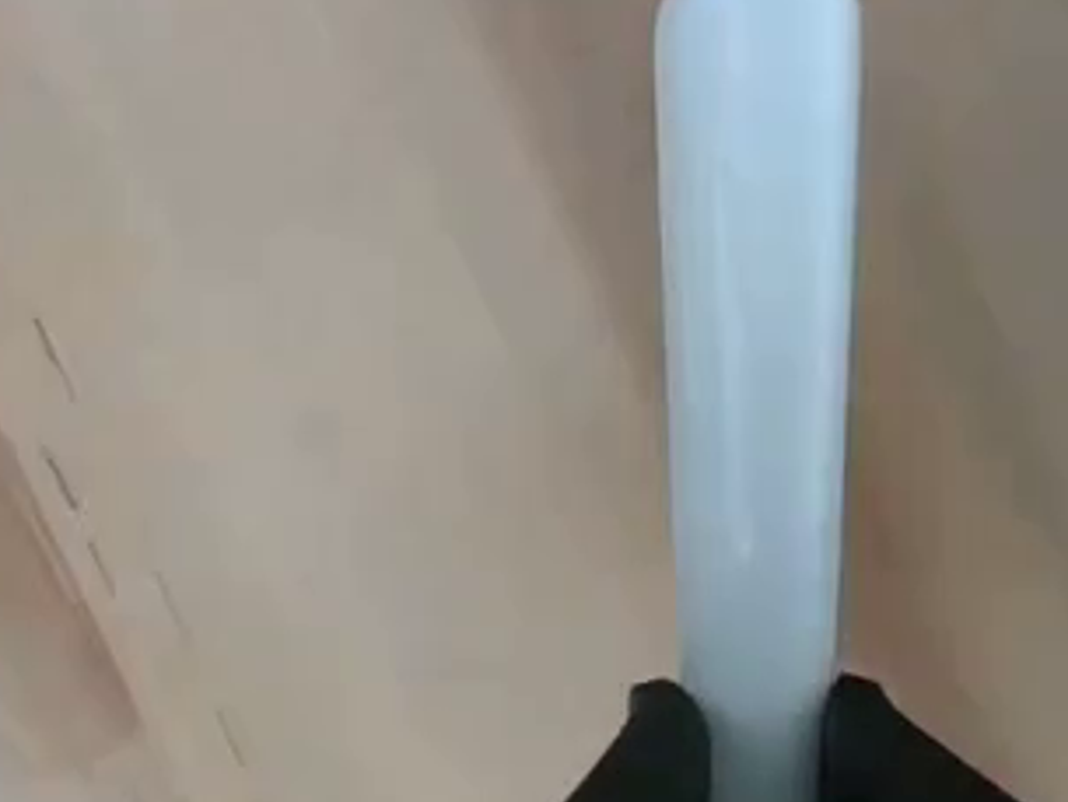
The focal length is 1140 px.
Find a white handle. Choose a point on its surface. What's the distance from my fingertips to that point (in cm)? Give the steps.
Where the fingertips would meet: pixel (774, 725), depth ~ 10.9 cm
White handle: pixel (758, 54), depth ~ 8.2 cm
Ahead = object depth - fingertip depth = 8.2 - 10.9 = -2.7 cm
Right of the fingertips ~ -0.4 cm
Down from the fingertips ~ -5.3 cm
Distance = sqrt(ahead**2 + right**2 + down**2) = sqrt((-2.7)**2 + (-0.4)**2 + (-5.3)**2) = 6.0 cm
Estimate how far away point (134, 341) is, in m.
0.192
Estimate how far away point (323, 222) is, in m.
0.184
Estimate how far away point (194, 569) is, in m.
0.199
